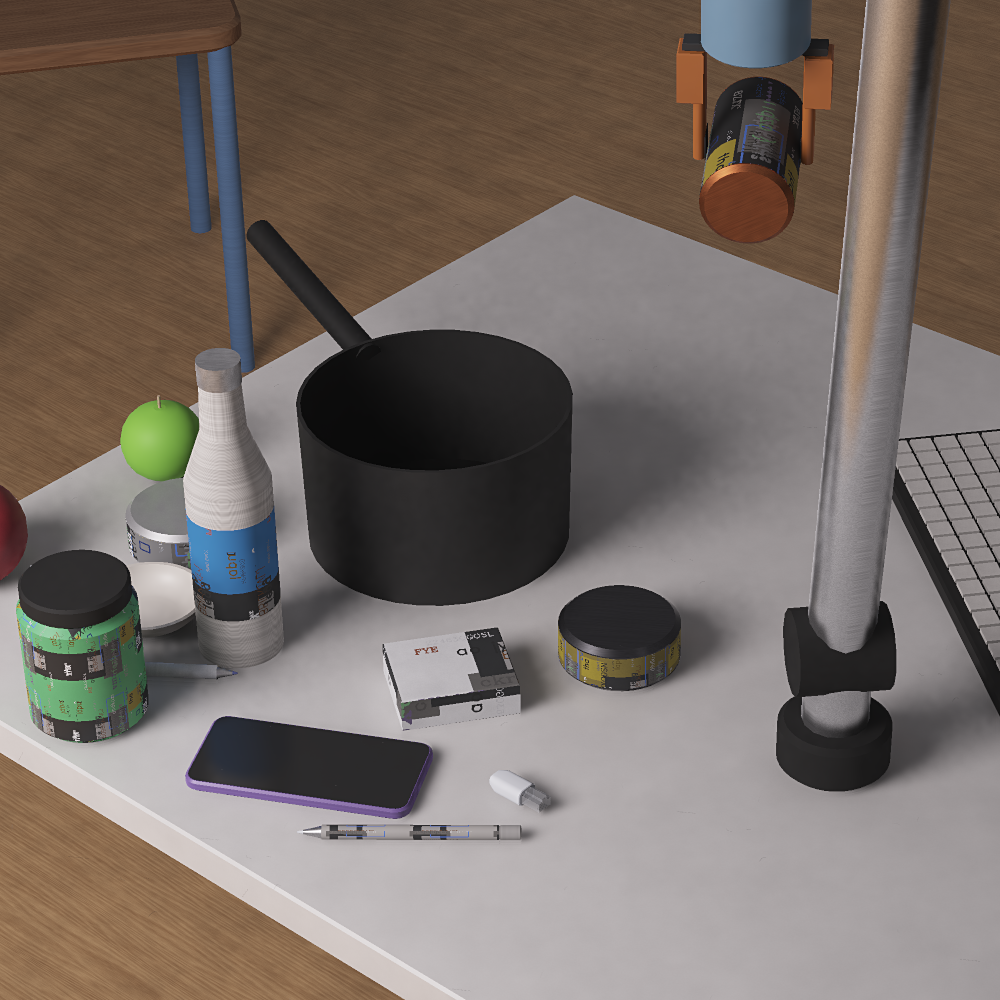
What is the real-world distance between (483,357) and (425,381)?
5.0 centimetres

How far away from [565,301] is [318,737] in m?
0.630

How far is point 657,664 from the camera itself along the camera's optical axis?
1944 mm

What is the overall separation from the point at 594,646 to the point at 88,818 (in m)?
1.008

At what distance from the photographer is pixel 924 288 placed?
144.44 inches

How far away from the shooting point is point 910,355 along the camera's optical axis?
232.5cm

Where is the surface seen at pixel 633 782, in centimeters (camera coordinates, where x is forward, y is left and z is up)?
(186.9, -8.7, -18.5)

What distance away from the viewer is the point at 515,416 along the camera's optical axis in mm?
2156

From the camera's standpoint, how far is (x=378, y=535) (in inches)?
79.37

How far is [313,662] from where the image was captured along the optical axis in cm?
198.6

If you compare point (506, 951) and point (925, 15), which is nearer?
point (925, 15)

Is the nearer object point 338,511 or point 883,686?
point 883,686

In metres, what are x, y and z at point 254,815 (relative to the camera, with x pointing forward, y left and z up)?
(1.847, 0.159, -0.204)

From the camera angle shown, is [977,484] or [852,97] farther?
[852,97]

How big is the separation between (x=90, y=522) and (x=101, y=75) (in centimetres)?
223.7

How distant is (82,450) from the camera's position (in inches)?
132.91

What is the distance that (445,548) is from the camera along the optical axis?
2012 mm
